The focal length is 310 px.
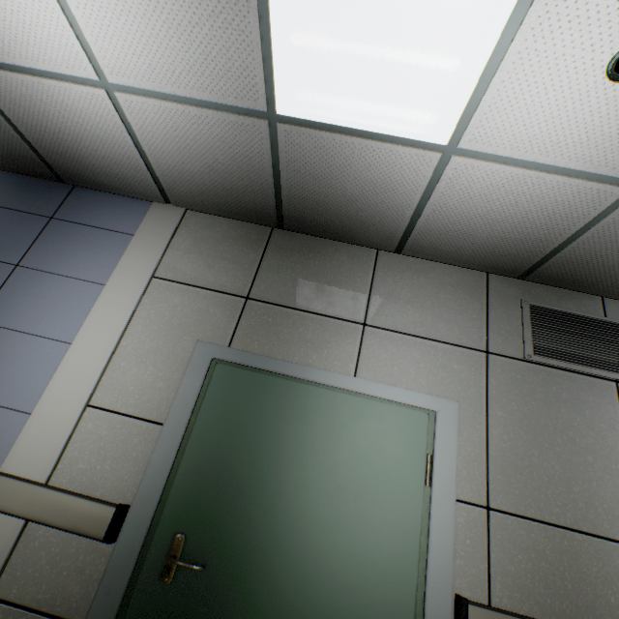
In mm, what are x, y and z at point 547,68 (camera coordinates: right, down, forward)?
(985, -997, 1278)

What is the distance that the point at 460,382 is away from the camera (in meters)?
2.18

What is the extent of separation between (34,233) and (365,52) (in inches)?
112

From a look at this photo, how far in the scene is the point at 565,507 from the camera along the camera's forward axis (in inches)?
74.4

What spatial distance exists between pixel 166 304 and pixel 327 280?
1.25 m

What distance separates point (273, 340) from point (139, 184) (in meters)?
1.71

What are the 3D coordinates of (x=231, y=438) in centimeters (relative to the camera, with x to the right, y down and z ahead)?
(-50, 82, 197)

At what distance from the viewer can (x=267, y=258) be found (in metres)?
2.54

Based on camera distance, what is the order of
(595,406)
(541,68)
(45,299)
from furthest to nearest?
1. (45,299)
2. (595,406)
3. (541,68)

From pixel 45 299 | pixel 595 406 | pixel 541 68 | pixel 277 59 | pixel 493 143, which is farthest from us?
pixel 45 299

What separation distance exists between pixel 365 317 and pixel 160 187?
6.46 feet

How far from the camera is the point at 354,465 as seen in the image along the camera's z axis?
6.34ft

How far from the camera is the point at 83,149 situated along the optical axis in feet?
7.63

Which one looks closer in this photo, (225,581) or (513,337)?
(225,581)

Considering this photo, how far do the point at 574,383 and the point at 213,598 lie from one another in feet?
8.73

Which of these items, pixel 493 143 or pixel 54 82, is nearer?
pixel 493 143

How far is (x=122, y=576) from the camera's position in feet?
5.47

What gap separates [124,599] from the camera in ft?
5.41

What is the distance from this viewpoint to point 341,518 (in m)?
1.82

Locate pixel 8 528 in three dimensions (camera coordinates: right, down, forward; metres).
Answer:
(-1.68, 1.22, 1.73)

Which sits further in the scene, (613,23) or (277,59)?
(277,59)

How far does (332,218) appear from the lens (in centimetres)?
238

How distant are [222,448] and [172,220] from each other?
188 cm
